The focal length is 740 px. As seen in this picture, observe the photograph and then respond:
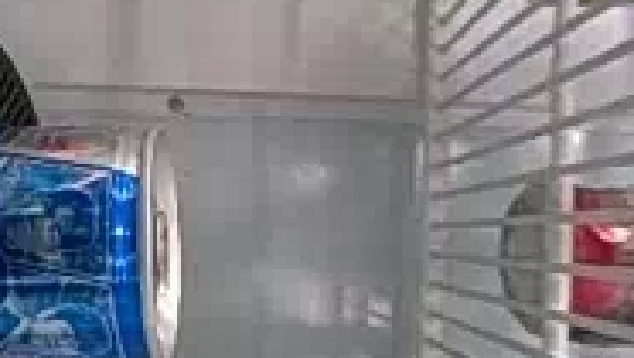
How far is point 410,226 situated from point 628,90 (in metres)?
0.156

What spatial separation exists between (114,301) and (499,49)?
358 mm

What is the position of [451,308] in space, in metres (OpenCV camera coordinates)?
(0.080, 0.078, 0.444)

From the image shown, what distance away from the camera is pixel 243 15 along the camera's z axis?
444 millimetres

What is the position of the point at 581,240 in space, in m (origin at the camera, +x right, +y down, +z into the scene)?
(0.097, 0.023, 0.278)

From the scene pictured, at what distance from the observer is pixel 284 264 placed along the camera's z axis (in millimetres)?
442

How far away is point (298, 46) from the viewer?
446 millimetres

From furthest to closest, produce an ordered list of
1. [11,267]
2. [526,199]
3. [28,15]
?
[28,15] → [526,199] → [11,267]

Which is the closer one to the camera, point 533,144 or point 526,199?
point 526,199

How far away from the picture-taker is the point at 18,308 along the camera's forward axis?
137 mm

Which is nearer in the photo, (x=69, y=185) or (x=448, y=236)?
(x=69, y=185)

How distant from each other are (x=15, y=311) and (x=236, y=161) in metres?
0.307

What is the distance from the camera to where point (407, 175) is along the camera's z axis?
1.483ft

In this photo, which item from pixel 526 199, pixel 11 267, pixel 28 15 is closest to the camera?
pixel 11 267

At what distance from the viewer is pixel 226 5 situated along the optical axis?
0.444m

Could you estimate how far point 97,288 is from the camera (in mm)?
140

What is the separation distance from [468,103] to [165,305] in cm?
31.6

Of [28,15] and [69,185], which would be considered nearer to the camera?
[69,185]

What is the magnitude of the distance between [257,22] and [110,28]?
8.6cm

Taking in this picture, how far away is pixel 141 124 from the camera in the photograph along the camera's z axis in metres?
0.442

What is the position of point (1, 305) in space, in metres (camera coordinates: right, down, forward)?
(-0.060, 0.024, 0.137)

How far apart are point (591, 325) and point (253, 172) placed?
24.7cm

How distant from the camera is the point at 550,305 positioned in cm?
27.2
